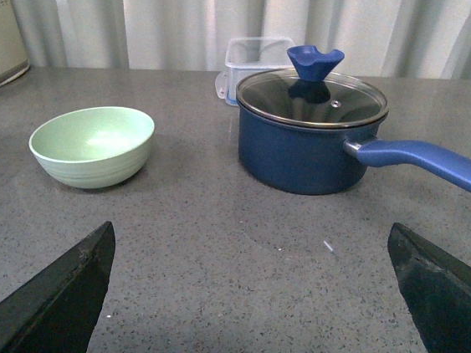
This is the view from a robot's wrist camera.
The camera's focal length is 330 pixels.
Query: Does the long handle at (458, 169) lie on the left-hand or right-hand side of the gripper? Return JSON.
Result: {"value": "right"}
